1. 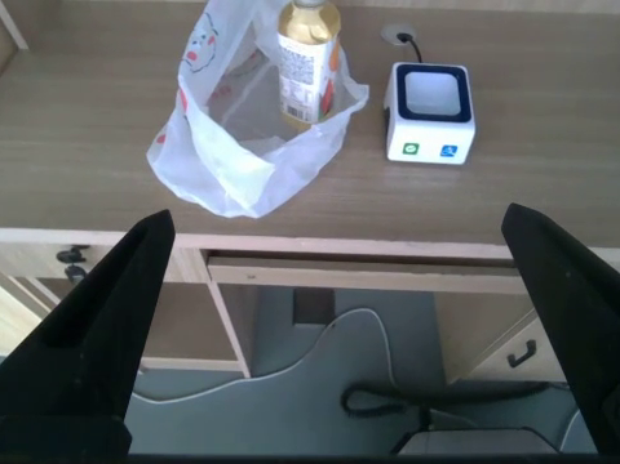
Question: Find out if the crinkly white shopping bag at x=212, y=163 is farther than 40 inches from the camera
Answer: No.

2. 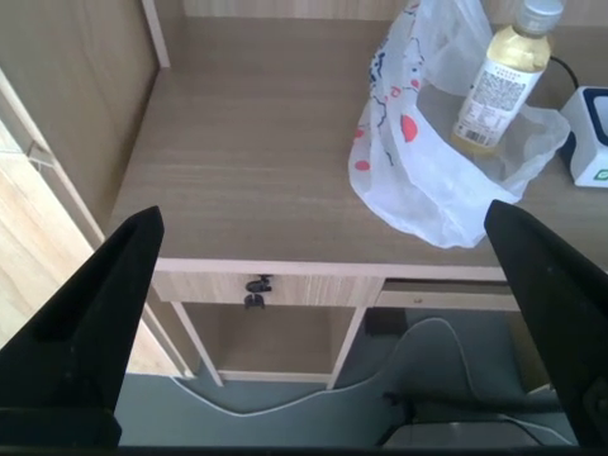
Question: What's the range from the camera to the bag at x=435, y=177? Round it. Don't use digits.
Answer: Seventeen inches.

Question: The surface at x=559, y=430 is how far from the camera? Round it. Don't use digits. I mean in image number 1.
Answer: Forty inches.

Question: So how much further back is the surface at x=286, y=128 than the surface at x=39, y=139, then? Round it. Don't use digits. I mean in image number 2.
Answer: Seven inches.

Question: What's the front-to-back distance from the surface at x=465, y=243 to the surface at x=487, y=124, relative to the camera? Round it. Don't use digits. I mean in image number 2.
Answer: Three inches.

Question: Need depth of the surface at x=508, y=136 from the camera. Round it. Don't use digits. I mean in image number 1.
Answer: Twenty-two inches.

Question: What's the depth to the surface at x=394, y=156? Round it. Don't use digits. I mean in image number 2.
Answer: Eighteen inches.

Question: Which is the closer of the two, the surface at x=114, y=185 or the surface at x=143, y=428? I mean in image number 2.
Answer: The surface at x=114, y=185.

